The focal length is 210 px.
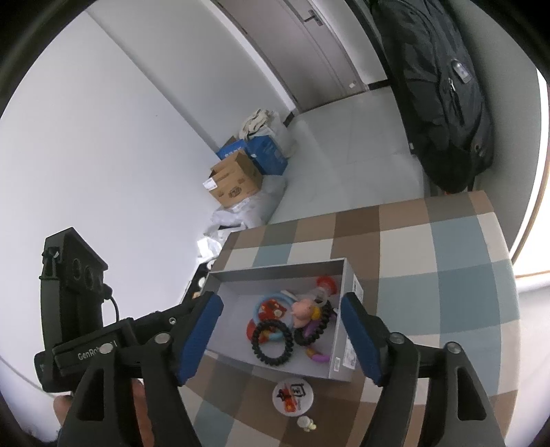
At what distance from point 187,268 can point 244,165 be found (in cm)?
63.5

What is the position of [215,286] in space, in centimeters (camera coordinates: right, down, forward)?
(-8.5, 6.1, 26.3)

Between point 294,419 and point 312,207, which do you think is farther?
point 312,207

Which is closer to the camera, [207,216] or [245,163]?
[245,163]

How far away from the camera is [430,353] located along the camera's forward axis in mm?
61

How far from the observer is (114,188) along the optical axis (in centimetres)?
76.1

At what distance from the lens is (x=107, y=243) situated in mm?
732

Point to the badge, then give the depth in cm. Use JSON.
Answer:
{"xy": [292, 395], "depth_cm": 16.1}

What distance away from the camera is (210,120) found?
126.7 centimetres

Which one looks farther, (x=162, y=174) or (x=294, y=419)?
(x=162, y=174)

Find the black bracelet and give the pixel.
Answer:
(272, 340)

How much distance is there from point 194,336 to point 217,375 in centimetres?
20.8

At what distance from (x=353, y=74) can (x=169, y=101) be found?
1.765m

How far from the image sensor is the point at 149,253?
90.7 cm

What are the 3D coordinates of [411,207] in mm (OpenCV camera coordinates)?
(161, -39, 223)

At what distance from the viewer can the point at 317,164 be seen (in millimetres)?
1242

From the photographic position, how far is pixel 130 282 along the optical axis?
812 mm

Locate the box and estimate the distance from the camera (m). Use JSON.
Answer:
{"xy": [275, 272], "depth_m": 0.213}

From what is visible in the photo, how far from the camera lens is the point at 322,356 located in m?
0.163

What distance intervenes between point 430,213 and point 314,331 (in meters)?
0.184
